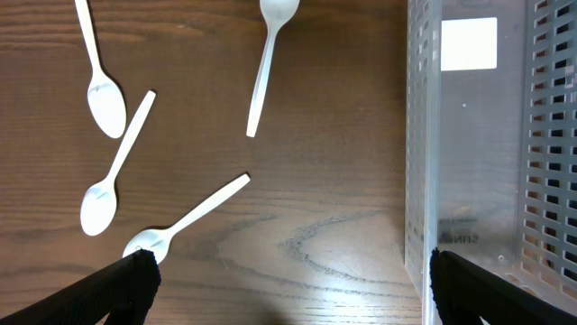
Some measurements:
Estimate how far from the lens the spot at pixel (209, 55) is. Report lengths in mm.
287
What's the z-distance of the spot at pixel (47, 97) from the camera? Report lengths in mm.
304
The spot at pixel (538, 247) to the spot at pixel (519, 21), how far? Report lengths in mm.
201
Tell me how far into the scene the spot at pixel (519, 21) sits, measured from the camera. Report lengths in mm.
261
